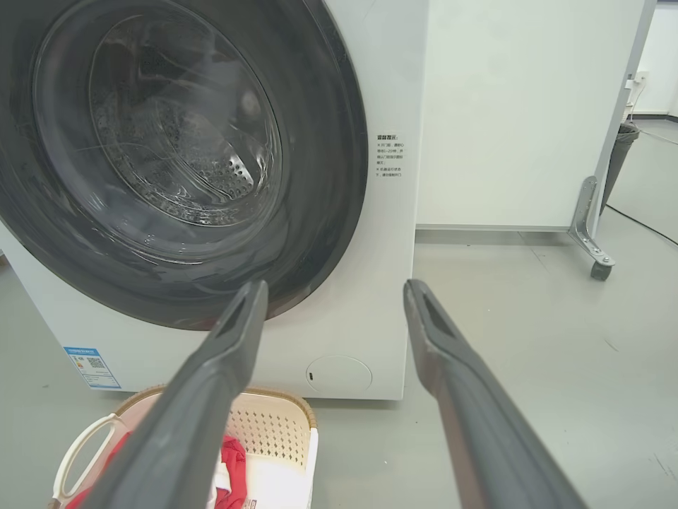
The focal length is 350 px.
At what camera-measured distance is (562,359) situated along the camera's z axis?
0.69m

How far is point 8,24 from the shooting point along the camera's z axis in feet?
1.17

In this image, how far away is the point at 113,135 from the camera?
0.47m

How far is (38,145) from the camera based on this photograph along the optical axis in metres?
0.43

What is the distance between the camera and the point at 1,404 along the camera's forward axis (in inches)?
26.21

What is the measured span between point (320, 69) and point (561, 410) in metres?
0.66

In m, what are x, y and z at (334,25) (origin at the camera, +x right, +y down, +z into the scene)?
(-0.004, -0.214, 0.338)

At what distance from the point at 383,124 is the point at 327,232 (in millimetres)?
136

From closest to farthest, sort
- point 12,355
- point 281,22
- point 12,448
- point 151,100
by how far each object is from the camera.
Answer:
1. point 281,22
2. point 151,100
3. point 12,448
4. point 12,355

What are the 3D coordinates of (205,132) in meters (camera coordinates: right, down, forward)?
(-0.172, -0.156, 0.464)

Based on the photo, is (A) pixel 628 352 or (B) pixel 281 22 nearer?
(B) pixel 281 22

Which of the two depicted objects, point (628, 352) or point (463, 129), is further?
point (463, 129)

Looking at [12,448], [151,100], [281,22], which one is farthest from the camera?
[12,448]

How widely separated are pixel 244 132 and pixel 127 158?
0.18 m

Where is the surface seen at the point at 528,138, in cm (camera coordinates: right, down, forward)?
(51.0, -31.0, 93.7)

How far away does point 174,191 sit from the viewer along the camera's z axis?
0.51 metres

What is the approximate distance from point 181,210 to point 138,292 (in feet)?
0.44

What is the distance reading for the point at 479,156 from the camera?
3.163 ft

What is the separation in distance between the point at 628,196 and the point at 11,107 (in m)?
1.95

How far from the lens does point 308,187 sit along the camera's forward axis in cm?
41.7

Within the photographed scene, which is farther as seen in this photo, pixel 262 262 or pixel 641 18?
pixel 641 18

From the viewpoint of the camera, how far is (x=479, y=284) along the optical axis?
0.95 metres

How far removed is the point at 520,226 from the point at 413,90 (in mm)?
830
